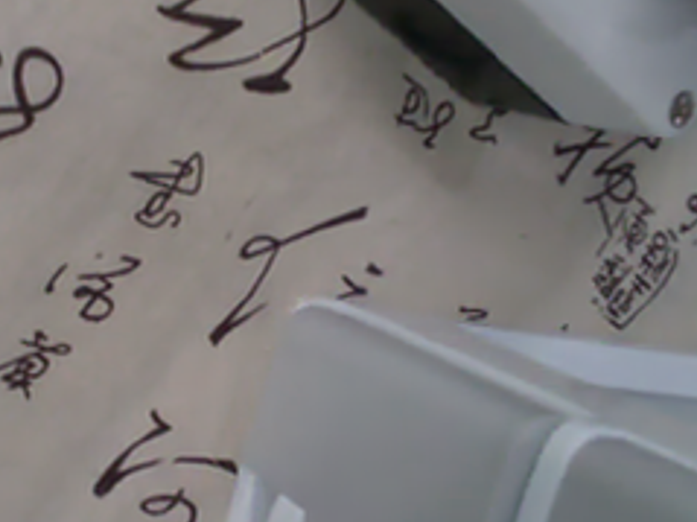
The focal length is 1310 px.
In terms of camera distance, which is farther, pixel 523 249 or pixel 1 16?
pixel 523 249

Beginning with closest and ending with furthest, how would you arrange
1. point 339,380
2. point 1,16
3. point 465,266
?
point 1,16
point 339,380
point 465,266

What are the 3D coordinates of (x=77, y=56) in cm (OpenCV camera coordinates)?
(-5.5, -4.2, 26.6)

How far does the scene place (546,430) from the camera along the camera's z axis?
23.5cm

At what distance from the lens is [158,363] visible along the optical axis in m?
0.294

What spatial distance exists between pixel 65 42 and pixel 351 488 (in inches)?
4.29

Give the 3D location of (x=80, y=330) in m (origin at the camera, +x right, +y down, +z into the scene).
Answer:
(-0.058, 0.015, 0.282)

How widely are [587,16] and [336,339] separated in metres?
0.086

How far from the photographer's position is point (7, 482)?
28.1 cm

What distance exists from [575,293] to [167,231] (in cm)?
12.3

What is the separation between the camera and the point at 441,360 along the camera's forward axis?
26.9 centimetres

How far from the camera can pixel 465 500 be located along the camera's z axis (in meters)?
0.244

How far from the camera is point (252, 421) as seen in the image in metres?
0.313

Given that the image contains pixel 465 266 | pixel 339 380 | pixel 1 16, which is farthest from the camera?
pixel 465 266

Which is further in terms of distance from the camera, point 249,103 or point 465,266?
point 465,266

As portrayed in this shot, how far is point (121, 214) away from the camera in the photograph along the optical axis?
11.01 inches

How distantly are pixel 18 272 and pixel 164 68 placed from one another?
0.053m

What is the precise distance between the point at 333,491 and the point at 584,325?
0.359 feet

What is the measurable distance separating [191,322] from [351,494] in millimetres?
54

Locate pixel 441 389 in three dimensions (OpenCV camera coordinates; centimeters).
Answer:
(1.8, 2.5, 25.8)

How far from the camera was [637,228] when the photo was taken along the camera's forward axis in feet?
1.200

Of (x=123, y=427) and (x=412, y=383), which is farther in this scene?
(x=123, y=427)

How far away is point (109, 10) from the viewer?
0.268m
